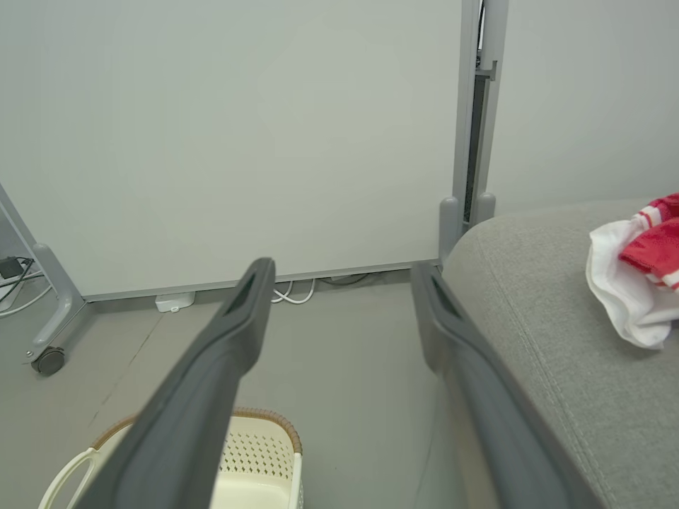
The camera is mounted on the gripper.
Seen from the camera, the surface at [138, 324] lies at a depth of 88 cm.
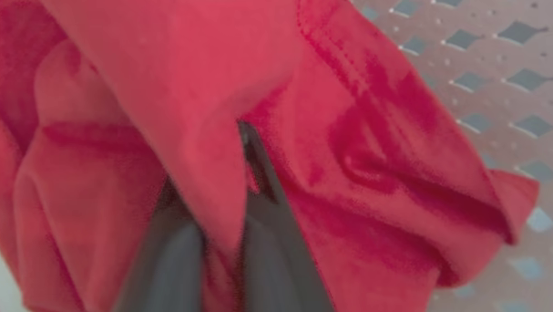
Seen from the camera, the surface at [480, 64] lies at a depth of 12 cm.
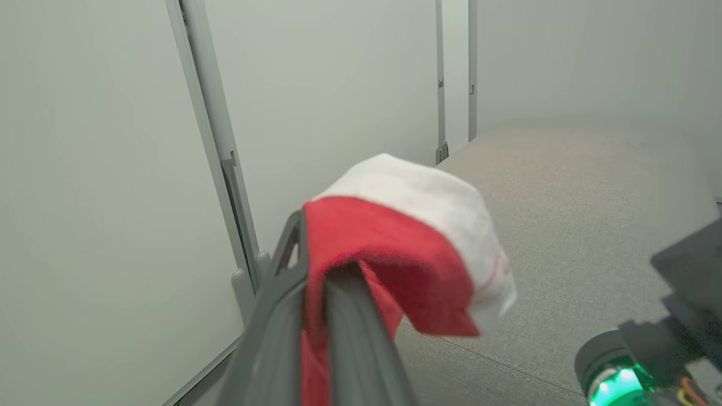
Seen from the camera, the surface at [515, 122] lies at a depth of 129 cm.
